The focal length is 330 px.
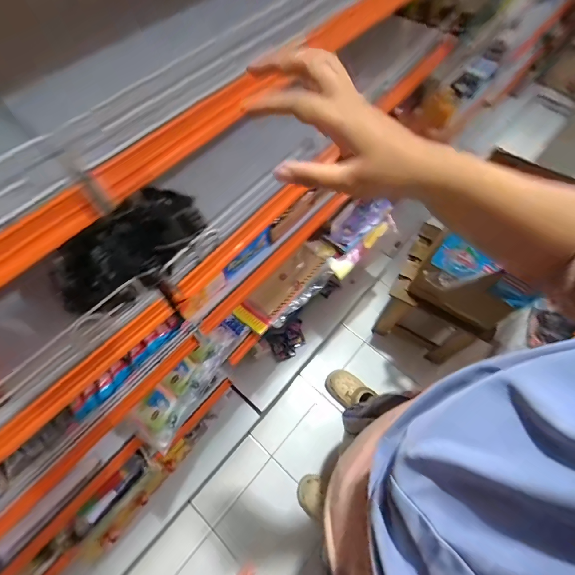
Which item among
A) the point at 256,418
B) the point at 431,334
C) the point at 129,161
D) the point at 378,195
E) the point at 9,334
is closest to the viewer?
the point at 378,195

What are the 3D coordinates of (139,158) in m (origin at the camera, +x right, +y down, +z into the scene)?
(-0.146, -0.127, 0.327)

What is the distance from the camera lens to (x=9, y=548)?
0.626m

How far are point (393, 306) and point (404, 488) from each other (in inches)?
44.82

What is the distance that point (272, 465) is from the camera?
1.198 m

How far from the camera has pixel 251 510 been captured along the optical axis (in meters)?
1.159

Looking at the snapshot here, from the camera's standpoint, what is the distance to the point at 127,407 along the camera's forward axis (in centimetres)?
71.7

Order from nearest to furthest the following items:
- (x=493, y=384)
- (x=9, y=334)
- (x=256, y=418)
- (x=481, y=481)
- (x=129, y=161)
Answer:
(x=481, y=481) < (x=493, y=384) < (x=129, y=161) < (x=9, y=334) < (x=256, y=418)

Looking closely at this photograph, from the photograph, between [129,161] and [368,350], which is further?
[368,350]

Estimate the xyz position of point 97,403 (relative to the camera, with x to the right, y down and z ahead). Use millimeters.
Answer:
(-321, 196, 560)

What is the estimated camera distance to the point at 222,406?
46.41 inches

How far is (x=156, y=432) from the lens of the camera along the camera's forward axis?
72.2cm

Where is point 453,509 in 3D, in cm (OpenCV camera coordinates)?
(10.7, 14.3, 21.3)

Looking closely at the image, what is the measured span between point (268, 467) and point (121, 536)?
1.596 ft

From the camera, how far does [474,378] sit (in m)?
0.266

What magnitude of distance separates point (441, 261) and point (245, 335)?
532mm

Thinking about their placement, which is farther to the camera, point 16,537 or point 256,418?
point 256,418

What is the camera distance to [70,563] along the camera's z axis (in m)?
0.947

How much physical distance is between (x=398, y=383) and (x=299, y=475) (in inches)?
20.10

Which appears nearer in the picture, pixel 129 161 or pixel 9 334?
pixel 129 161

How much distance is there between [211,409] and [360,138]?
1.128m

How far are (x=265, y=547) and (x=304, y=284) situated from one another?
3.004 ft

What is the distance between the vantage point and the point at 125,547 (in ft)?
3.389
